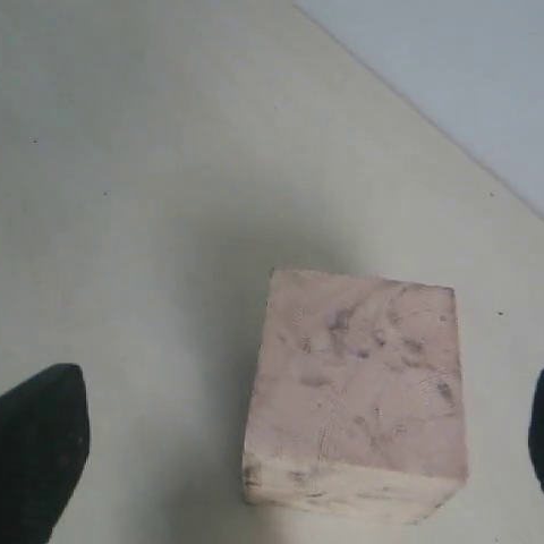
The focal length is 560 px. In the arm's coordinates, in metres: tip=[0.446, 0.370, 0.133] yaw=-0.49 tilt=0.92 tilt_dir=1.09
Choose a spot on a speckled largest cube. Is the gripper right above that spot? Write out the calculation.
Speckled largest cube: pixel (356, 375)
Going straight down, the gripper lands at: (300, 485)
Error right in the image: about 0.019 m
Error up in the image: about 0.034 m
Image right, in the arm's axes = (cos(yaw), sin(yaw)) = (cos(-0.49), sin(-0.49)) = (0.882, -0.471)
Image up, in the arm's axes = (-sin(yaw), cos(yaw)) = (0.471, 0.882)
Move = error right * image right + error up * image up = 0.019 * (0.882, -0.471) + 0.034 * (0.471, 0.882) = (0.033, 0.021) m
Target = tip + move = (0.446, 0.370) + (0.033, 0.021) = (0.479, 0.391) m
Distance to move = sqrt(0.033^2 + 0.021^2) = 0.039 m
Lined up (within 0.02 m)? 0.039 >= 0.02, so no
